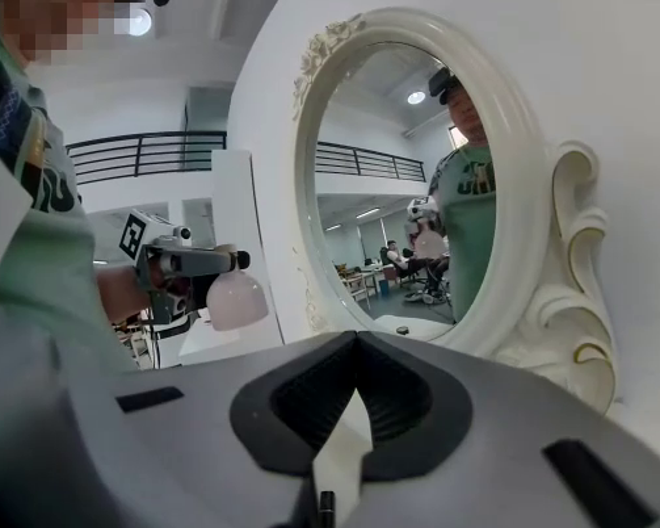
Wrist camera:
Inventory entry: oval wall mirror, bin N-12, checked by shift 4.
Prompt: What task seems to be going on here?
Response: Handling a pale pink object with a gripper near a mirror, exact goal unclear

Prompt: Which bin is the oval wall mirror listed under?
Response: Bin N-12

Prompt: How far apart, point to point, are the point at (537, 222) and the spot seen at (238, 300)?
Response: Roughly 32.4 centimetres

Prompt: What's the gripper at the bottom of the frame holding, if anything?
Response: It looks like its dark jaws are closing on a thin, pale, pointed piece, but I can't tell what that is.

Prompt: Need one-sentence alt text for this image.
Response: A person in a green shirt works with a hand-held gripper device in front of an ornate white oval mirror, seen from a gripper's camera.

